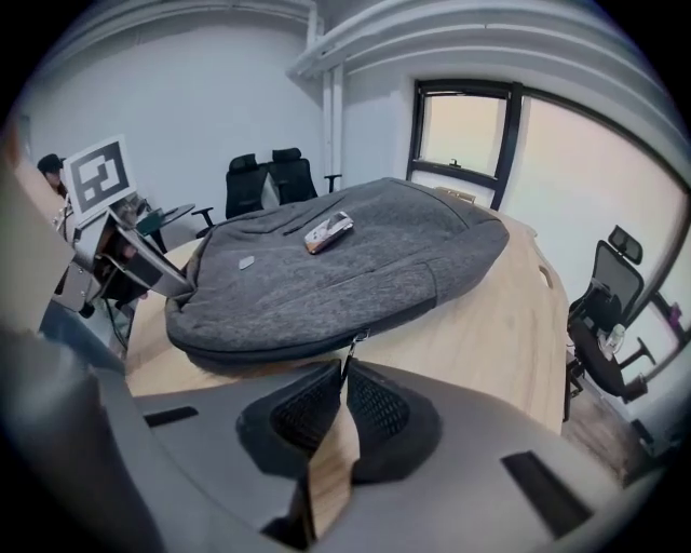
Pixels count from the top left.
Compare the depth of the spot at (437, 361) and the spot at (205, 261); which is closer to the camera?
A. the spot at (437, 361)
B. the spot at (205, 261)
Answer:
A.
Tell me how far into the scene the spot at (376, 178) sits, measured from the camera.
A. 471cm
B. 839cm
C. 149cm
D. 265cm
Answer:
C.
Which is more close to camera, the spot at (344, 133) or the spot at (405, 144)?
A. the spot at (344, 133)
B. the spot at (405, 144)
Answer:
B.
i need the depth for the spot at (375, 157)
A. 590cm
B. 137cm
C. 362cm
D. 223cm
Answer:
B.
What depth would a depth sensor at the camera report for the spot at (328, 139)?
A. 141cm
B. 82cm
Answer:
A.
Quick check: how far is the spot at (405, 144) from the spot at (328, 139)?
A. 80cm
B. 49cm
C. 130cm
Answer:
A.
